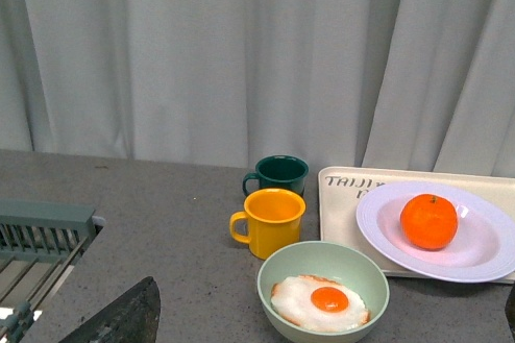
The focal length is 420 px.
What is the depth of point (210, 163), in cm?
74.5
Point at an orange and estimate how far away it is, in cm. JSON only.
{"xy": [430, 221], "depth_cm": 54.1}
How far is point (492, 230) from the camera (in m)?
0.597
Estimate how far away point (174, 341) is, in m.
0.421
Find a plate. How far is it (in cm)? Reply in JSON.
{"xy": [485, 251], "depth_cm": 56.6}
